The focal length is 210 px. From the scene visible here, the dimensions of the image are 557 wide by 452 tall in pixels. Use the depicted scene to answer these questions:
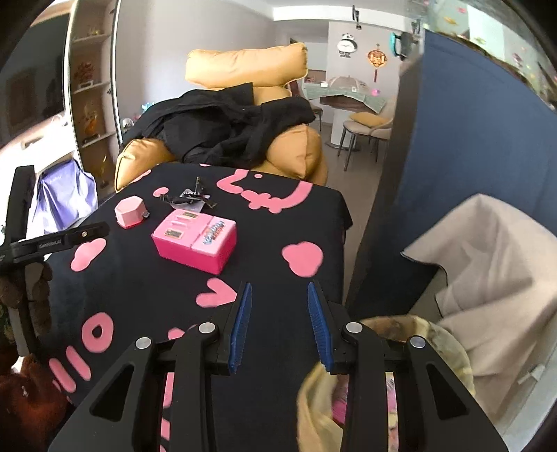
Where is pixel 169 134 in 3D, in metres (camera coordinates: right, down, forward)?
(-0.363, -0.330, 0.596)

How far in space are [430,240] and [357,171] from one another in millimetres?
1890

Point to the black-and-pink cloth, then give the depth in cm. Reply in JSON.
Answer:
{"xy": [139, 278], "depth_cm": 26.6}

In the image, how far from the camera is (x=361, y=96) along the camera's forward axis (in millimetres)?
1808

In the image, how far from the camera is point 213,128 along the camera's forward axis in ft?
2.095

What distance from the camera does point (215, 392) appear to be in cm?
17.0

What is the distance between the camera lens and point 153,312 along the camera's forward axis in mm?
230

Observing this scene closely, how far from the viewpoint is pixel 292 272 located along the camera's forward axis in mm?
310

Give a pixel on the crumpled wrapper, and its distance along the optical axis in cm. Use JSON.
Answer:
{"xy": [190, 199], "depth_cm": 40.1}

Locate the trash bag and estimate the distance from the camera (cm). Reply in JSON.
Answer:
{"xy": [446, 344], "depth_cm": 20.1}

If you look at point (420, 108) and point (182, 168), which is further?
point (182, 168)

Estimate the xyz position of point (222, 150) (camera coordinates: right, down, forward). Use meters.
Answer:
(-0.165, -0.245, 0.586)

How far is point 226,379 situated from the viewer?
18.3 cm

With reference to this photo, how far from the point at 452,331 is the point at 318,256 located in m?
0.247

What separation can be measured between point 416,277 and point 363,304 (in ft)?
0.612

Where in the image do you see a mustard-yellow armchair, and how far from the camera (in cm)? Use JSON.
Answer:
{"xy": [296, 150], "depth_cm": 54.6}

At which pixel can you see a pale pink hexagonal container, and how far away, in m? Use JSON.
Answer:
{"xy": [129, 210], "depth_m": 0.334}

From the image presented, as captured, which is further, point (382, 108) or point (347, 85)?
point (347, 85)

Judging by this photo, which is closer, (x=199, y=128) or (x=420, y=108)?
(x=420, y=108)

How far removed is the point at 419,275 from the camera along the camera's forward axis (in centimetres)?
44.0

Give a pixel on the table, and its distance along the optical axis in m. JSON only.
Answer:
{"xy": [279, 223], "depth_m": 0.397}

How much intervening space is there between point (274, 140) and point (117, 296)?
1.812 feet

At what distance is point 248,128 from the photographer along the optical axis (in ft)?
2.347
